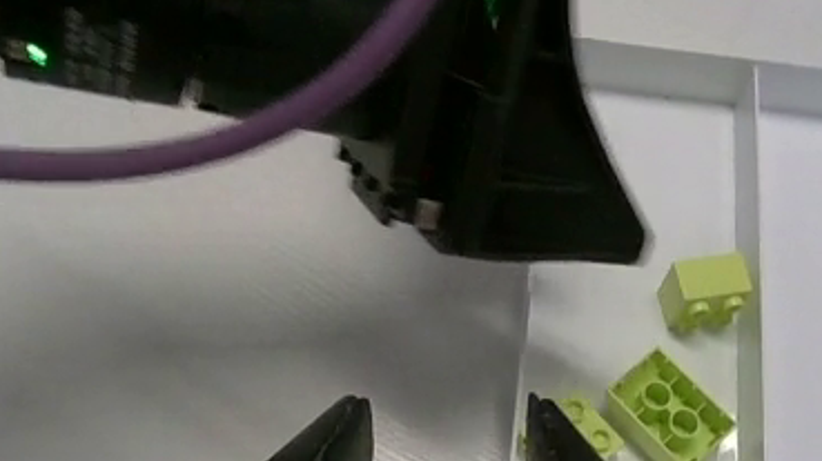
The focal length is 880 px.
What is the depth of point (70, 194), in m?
0.416
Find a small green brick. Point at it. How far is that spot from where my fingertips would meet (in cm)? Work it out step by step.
Where the fingertips would meet: at (447, 420), depth ~ 14.9 cm
Small green brick: at (664, 415), depth ~ 37.1 cm
Forward = object depth - fingertip depth = 37.1 - 14.9 = 22.2 cm
Right of the fingertips ~ 8.3 cm
Down from the fingertips ~ 2.3 cm
Total distance = sqrt(forward**2 + right**2 + down**2) = sqrt(22.2**2 + 8.3**2 + 2.3**2) = 23.8 cm
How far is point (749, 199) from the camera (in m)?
0.410
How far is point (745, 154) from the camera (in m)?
0.427
